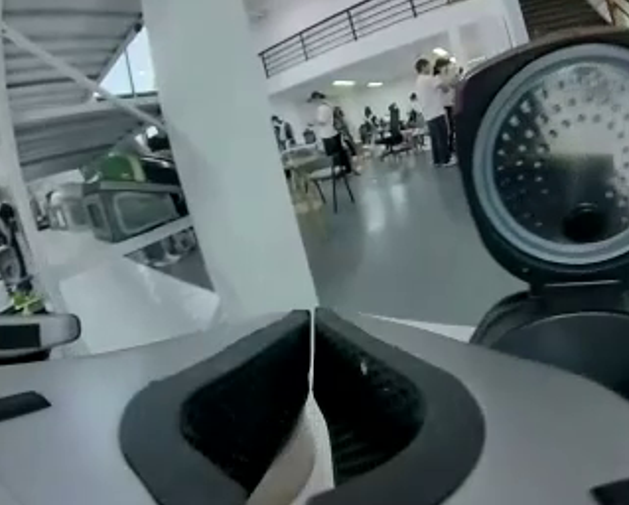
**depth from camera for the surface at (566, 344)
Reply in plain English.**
The depth of the surface at (566, 344) is 0.276 meters.

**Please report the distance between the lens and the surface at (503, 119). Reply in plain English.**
The range from the camera to the surface at (503, 119) is 0.251 meters.

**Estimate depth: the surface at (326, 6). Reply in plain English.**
Looking through the camera, the surface at (326, 6) is about 4.917 meters away.

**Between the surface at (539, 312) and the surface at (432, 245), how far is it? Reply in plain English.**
The segment joining the surface at (432, 245) and the surface at (539, 312) has a length of 2.042 meters.

